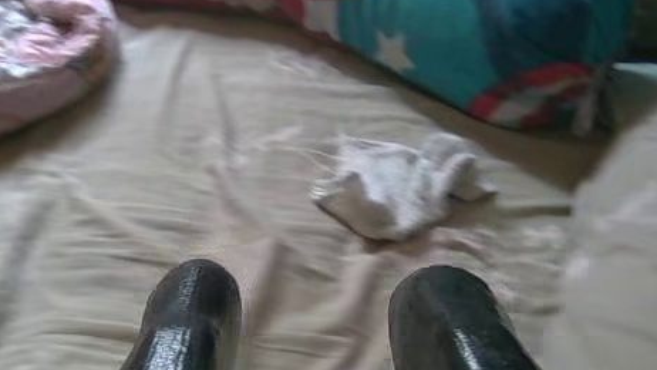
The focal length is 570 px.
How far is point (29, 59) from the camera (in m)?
0.582
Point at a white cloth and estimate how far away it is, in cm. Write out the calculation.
Pixel: (388, 189)
Endpoints: (311, 192), (486, 182)
Size in pixels = √((486 - 311)² + (192 - 182)²) = 175 px
Actual size ≈ 16.3 cm
Distance from the camera = focal length × actual size / size in pixels = 570 × 16.3 / 175 = 53.1 cm
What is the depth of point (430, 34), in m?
0.581
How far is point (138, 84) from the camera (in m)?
0.653
